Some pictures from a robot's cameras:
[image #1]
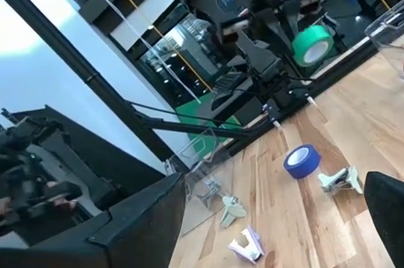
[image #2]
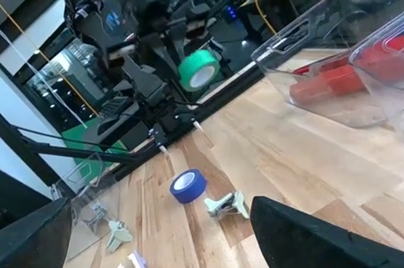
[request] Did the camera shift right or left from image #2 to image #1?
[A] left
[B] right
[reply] [A] left
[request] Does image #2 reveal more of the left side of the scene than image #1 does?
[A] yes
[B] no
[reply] [B] no
